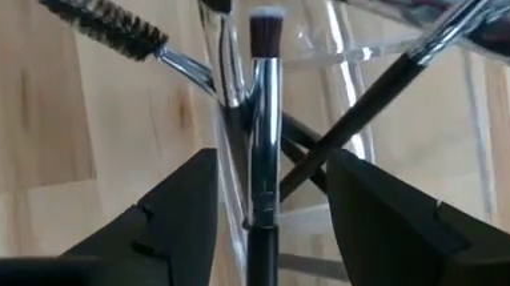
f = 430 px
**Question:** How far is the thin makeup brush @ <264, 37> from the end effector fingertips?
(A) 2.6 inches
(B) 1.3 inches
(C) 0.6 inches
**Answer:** B

